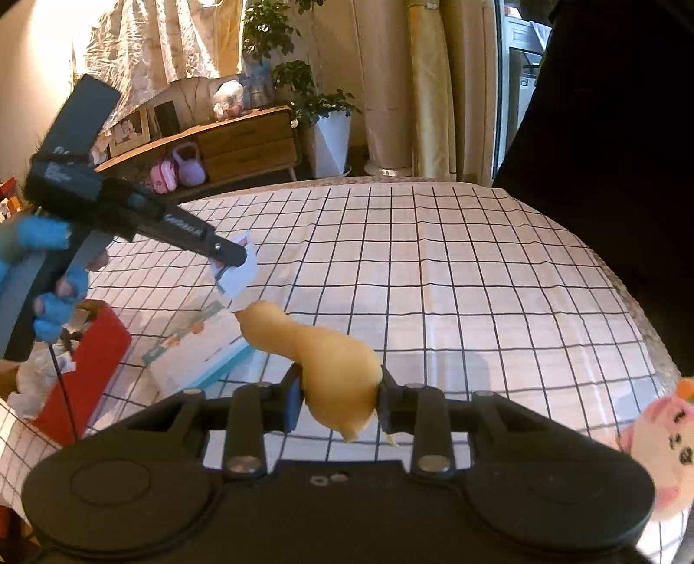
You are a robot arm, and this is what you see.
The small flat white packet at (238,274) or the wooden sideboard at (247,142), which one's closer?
The small flat white packet
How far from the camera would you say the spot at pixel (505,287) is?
About 34.4 centimeters
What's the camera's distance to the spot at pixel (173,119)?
About 156.1 centimeters
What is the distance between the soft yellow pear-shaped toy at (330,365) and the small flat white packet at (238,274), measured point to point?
About 18.9 centimeters
